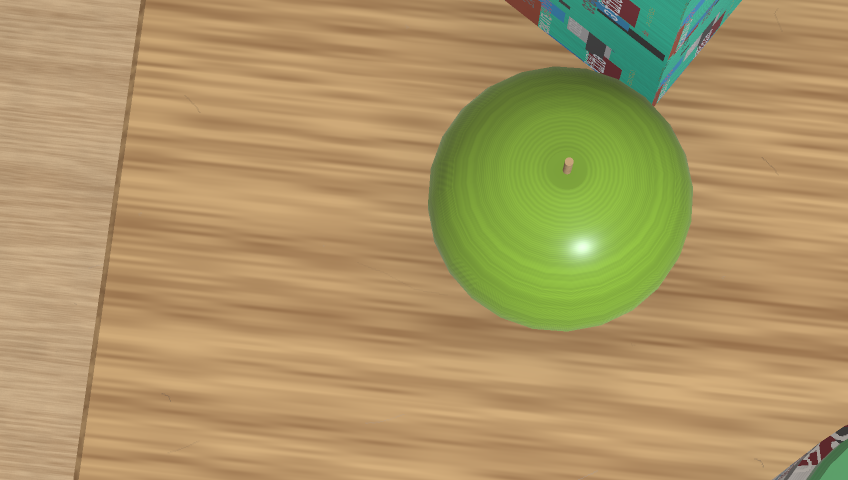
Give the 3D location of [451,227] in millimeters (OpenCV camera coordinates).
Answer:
(8, -4, 715)

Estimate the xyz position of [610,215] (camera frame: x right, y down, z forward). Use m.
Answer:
(0.054, -0.007, 0.699)

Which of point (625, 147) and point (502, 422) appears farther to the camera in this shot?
point (502, 422)

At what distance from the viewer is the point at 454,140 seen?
71.9cm

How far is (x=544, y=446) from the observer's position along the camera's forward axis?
756 millimetres

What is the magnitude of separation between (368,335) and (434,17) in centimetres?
10.7

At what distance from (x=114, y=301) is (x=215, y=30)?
94 millimetres

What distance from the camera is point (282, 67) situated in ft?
2.565

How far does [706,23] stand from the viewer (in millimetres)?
741

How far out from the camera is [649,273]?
2.341ft

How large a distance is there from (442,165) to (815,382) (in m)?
0.141

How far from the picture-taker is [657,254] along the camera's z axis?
71.2cm

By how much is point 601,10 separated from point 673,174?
2.14 inches

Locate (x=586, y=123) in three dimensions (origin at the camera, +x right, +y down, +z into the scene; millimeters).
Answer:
(47, -34, 704)

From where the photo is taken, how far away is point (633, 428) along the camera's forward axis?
75.8cm

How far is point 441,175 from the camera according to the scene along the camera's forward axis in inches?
28.32

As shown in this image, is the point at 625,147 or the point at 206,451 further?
the point at 206,451

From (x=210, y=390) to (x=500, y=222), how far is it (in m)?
0.119

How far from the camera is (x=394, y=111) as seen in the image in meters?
0.779
